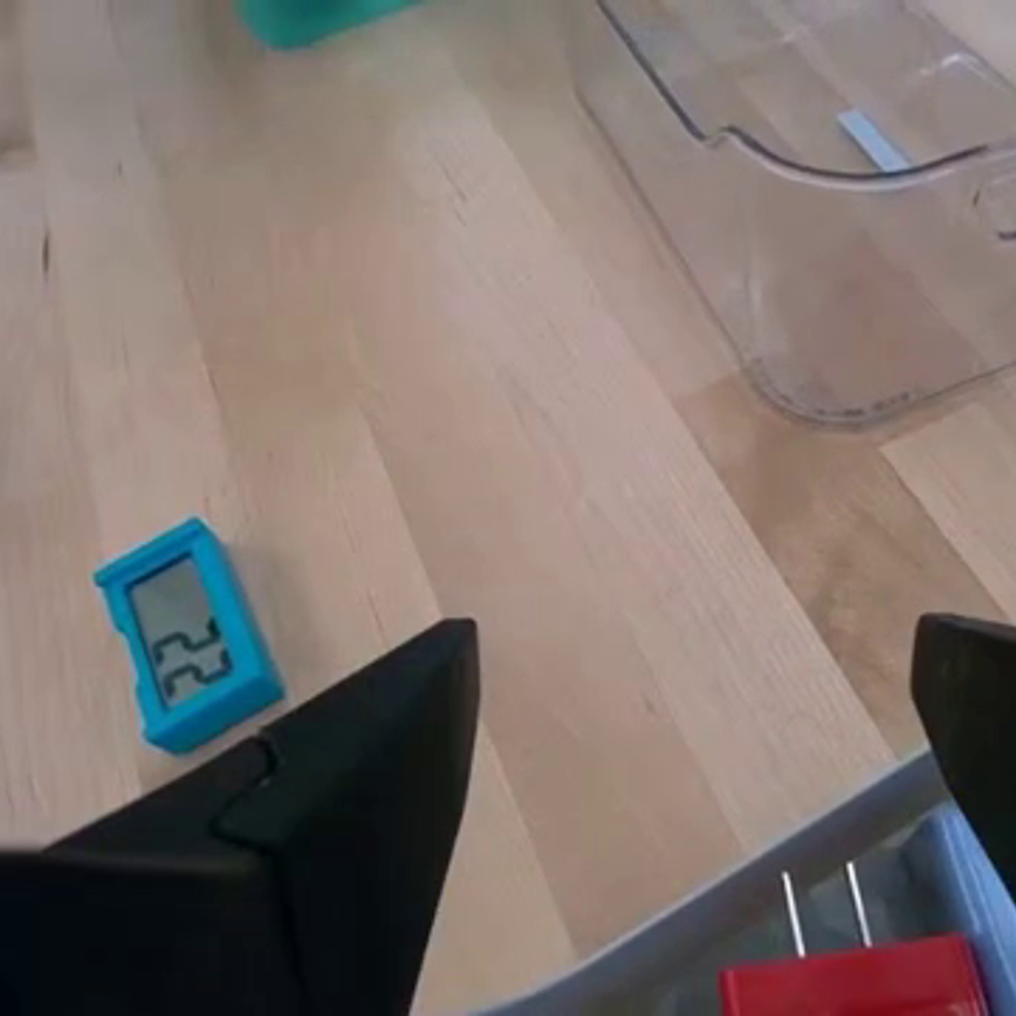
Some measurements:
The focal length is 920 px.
**Question:** The teal timer: how wide? No need to be exact.
**Answer:** roughly 0.03 metres

**Question:** Tell me how far into the scene the teal timer sits, measured from the camera. No need to be exact.
**Answer:** 0.26 metres, roughly.

